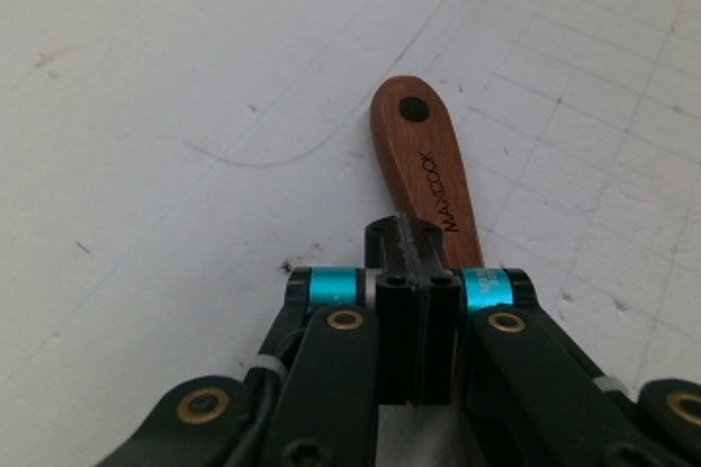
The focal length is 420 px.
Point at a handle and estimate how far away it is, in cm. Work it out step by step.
Pixel: (413, 137)
Opposite edges: (387, 186), (462, 165)
Size in pixels = √((462 − 387)² + (186 − 165)²) = 78 px
True size ≈ 1.9 cm
Distance from the camera = focal length × true size / size in pixels = 420 × 1.9 / 78 = 10.2 cm
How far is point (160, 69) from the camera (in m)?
0.149
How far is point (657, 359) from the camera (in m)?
0.107
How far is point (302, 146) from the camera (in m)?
0.135
